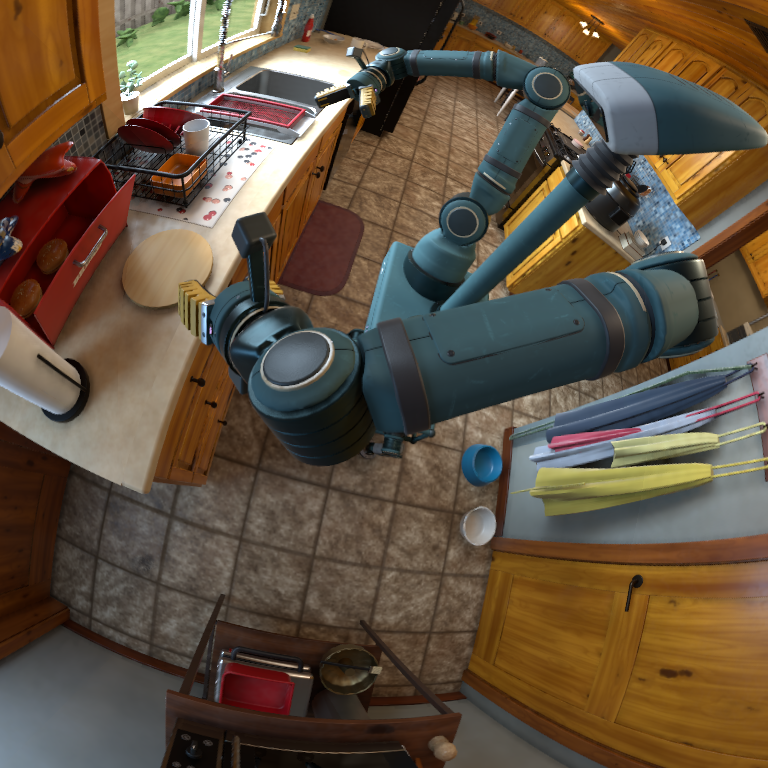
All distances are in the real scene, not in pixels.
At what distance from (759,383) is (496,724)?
6.025ft

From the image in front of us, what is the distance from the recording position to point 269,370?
17.6cm

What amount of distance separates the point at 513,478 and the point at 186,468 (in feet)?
5.326

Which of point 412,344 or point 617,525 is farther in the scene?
point 617,525

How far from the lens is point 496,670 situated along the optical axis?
123.4 cm

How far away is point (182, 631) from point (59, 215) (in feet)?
5.662

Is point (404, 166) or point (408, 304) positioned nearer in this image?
point (408, 304)

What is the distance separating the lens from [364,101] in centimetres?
49.0

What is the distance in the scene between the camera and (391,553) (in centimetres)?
154.2

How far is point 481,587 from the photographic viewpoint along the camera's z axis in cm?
162.5

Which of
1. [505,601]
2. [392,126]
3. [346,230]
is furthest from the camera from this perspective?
[392,126]

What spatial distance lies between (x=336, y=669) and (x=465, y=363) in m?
1.462

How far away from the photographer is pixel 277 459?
4.965 feet

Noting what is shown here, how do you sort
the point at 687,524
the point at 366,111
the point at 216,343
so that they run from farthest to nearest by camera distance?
the point at 687,524, the point at 366,111, the point at 216,343

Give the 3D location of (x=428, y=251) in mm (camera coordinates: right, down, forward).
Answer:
(103, -307, 739)

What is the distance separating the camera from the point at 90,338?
58.4 cm

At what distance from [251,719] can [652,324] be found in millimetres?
944

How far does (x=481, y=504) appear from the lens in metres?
1.786

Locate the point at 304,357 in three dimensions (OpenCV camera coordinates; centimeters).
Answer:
(-4.2, -1.4, 17.6)

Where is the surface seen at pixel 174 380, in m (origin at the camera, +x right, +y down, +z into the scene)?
(-0.454, -0.008, 0.637)

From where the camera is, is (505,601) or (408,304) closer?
(408,304)

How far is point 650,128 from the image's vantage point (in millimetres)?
204

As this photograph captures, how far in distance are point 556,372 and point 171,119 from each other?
119.1cm
